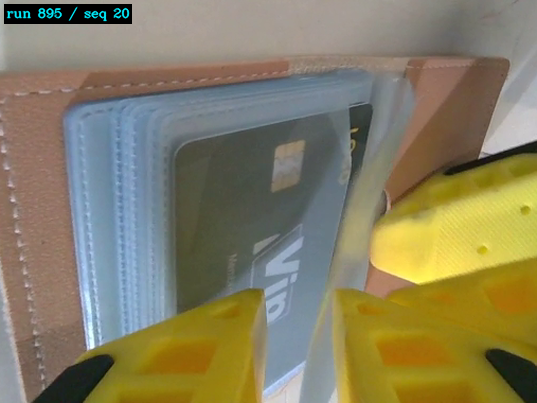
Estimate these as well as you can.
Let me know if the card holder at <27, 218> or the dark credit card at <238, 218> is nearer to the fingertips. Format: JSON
{"value": "dark credit card"}
